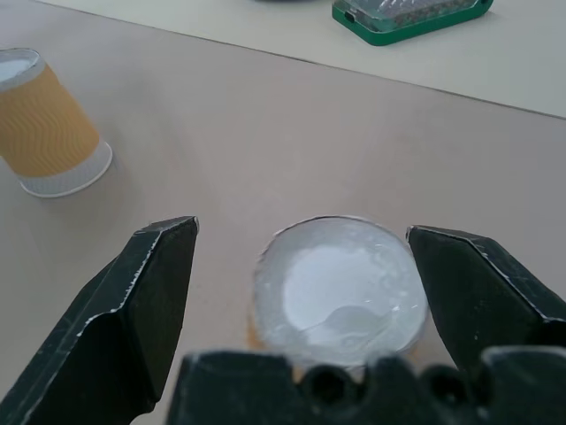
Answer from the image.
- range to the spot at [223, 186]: 256 mm.
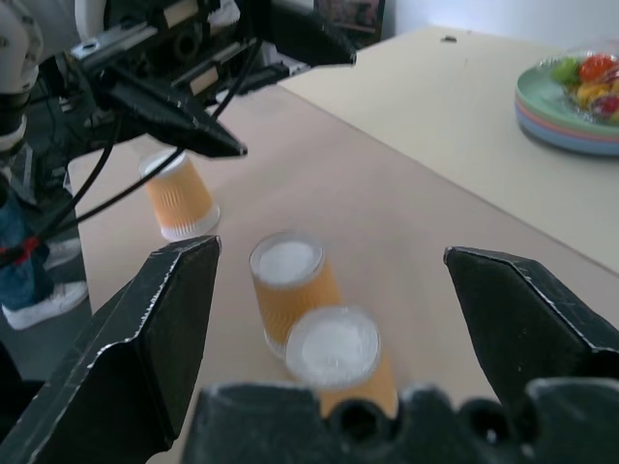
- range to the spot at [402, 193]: 425 mm.
